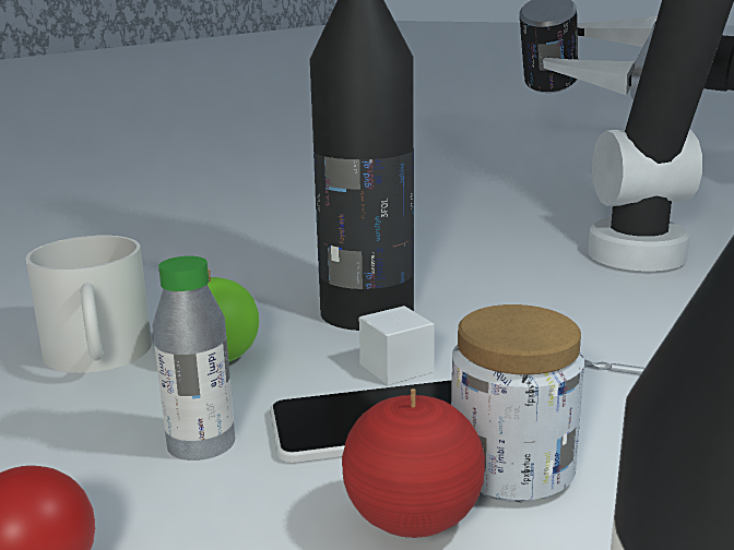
Of the can at (547, 40) and the jar at (521, 397), the camera is closer to the jar.
The bottle at (192, 362) has a depth from the camera of 51.9 centimeters.
As far as I can tell, the block at (397, 345) is 62.7 centimeters from the camera.
The segment joining the jar at (521, 397) and the can at (547, 40) has a length of 72.5 centimeters.
Comparing point (92, 141) with point (19, 447), the object at greater depth is point (92, 141).
Looking at point (683, 148) and point (580, 198), the camera sits closer to point (683, 148).
From where the picture was taken, point (390, 232) is about 70.9 centimeters away.
Point (240, 425) is more remote from the camera than point (19, 483) by 17.8 centimeters.
